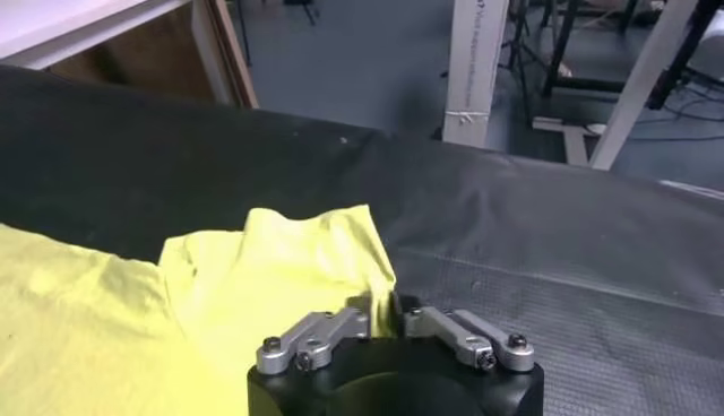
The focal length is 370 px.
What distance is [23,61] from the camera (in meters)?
0.628

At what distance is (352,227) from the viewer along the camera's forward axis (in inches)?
10.28

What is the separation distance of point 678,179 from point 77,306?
1.920m

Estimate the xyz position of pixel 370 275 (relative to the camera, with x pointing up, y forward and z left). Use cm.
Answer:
(-4.1, 25.1, -0.4)

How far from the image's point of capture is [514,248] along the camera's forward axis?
0.252 metres

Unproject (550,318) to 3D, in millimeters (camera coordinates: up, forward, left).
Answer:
(-60, 216, -108)

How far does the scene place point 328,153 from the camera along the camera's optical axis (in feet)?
1.097

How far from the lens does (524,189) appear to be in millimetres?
290

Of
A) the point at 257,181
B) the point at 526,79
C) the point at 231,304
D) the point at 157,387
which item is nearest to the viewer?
the point at 157,387

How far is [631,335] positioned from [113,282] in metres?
0.318

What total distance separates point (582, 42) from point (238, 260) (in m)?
2.810

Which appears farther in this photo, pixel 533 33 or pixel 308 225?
pixel 533 33

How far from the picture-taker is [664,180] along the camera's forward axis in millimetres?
1484

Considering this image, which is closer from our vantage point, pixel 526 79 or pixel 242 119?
pixel 242 119

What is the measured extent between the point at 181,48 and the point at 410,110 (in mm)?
1190

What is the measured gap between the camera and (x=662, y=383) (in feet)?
0.618

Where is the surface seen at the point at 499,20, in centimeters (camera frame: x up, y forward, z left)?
(43.1, 82.5, -30.1)

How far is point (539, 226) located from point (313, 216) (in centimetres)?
16.3

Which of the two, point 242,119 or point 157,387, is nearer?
point 157,387

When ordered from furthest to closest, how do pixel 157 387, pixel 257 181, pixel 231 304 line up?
pixel 257 181 > pixel 231 304 > pixel 157 387

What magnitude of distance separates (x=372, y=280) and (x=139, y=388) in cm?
14.5

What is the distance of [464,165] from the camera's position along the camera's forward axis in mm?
313

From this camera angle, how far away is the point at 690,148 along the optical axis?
63.16 inches
